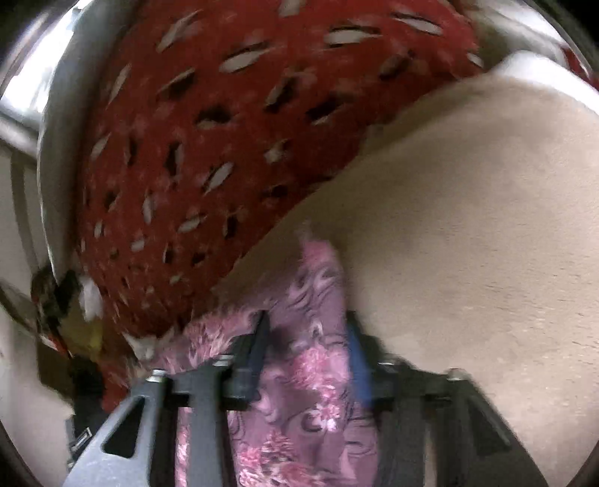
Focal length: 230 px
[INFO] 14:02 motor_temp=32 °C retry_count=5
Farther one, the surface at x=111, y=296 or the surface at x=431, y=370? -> surface at x=111, y=296
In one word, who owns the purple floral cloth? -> Unknown
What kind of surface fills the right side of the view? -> It is a plain beige, fabric-like surface.
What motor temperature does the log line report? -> The log line reports a motor temperature of 32 °C.
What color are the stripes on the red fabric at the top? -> It has black and whitish patches, not stripes.
